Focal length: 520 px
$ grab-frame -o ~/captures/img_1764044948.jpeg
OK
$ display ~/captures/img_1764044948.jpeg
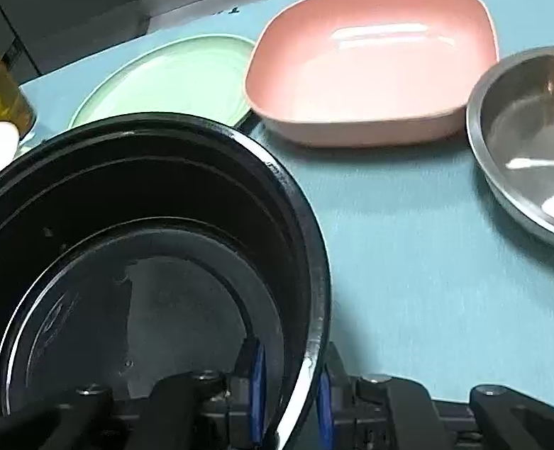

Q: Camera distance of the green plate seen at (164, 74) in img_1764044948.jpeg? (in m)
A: 0.359 m
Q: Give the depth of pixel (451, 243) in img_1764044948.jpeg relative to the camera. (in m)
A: 0.214 m
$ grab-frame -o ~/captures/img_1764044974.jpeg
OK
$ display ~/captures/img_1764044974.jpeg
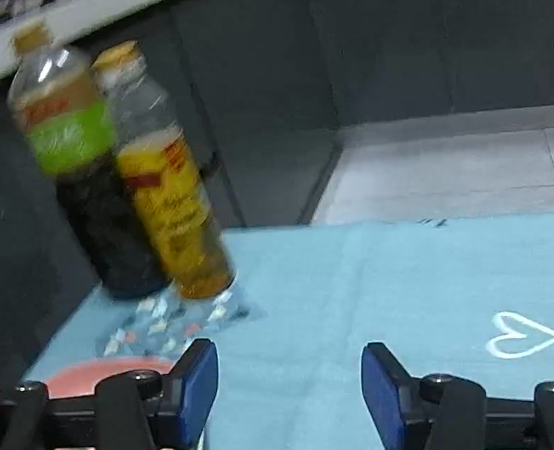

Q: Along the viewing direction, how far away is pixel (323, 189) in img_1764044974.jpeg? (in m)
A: 1.597 m
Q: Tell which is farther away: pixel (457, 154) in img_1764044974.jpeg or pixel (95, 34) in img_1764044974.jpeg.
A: pixel (457, 154) in img_1764044974.jpeg
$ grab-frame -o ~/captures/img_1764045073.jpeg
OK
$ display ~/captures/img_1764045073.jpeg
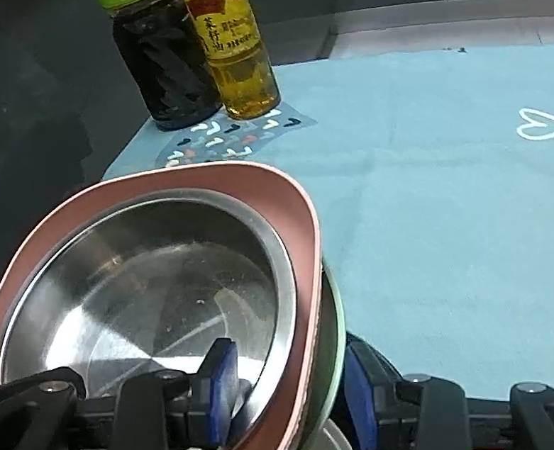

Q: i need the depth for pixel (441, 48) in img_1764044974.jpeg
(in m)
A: 1.487 m
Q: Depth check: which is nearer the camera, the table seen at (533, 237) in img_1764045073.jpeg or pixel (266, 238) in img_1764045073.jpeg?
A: pixel (266, 238) in img_1764045073.jpeg
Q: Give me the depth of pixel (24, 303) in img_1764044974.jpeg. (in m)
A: 0.558 m
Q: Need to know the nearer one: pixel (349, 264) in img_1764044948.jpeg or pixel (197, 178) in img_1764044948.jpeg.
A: pixel (197, 178) in img_1764044948.jpeg
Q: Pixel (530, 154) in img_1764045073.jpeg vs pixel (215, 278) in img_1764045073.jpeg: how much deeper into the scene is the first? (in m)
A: 0.163 m
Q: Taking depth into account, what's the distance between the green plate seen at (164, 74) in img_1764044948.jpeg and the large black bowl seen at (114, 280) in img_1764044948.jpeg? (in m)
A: 0.216 m
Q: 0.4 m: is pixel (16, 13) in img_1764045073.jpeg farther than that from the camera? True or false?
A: true
